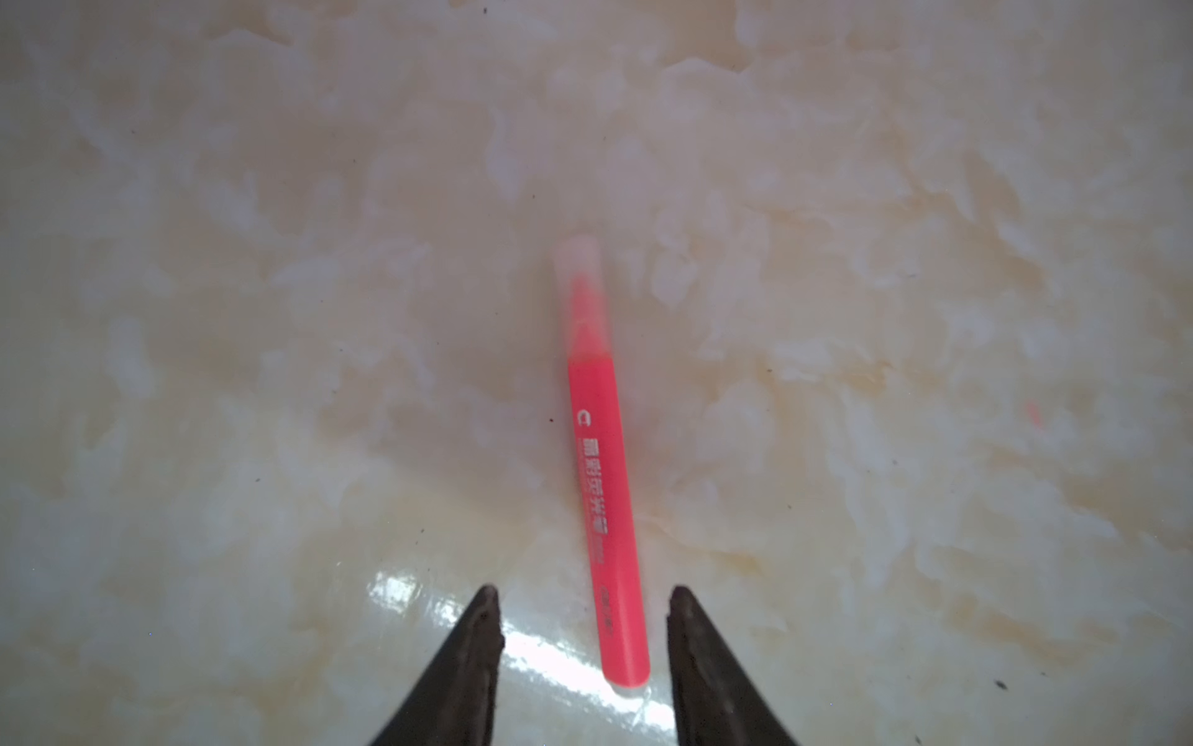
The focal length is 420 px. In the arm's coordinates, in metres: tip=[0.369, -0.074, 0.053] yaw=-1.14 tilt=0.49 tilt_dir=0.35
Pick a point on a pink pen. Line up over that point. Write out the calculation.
Pink pen: pixel (606, 516)
Spot straight below the gripper: (571, 538)
Gap right in the image ≈ 0.010 m
Gap up in the image ≈ 0.011 m
Image right, in the arm's axes = (cos(yaw), sin(yaw)) = (cos(-1.14), sin(-1.14)) = (0.418, -0.909)
Image up, in the arm's axes = (-sin(yaw), cos(yaw)) = (0.909, 0.418)
Move = gap right × image right + gap up × image up = 0.010 × (0.418, -0.909) + 0.011 × (0.909, 0.418) = (0.014, -0.004) m
New position = tip + move = (0.369, -0.074) + (0.014, -0.004) = (0.383, -0.078) m
Distance to move = √(0.014² + (-0.004)²) = 0.015 m
Lined up already (within 0.02 m)? 0.015 < 0.02, so yes
